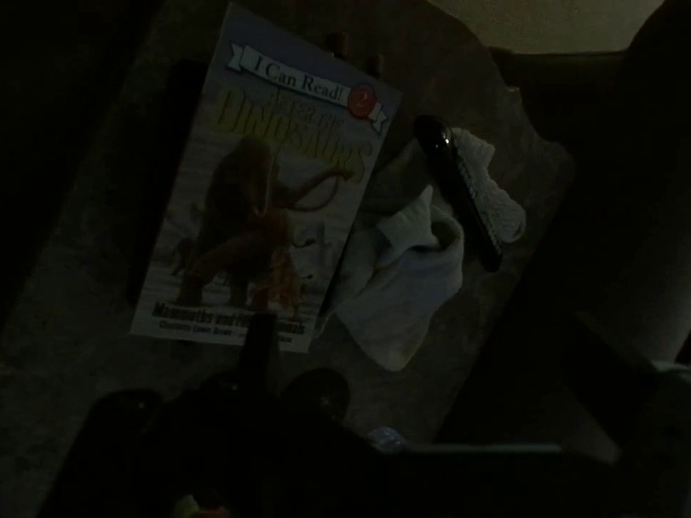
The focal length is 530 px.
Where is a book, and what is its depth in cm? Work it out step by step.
Pixel: (295, 112)
Opposite edges: (221, 343), (316, 46)
Size in pixels = √((316 - 221)² + (343 - 46)²) = 312 px
True size ≈ 22.3 cm
Depth = focal length · true size / size in pixels = 530 · 22.3 / 312 = 37.9 cm
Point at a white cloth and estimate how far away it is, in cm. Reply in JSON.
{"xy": [401, 272], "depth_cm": 48.4}
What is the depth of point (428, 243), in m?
0.454
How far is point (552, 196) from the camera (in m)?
0.664
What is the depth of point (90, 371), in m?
0.407
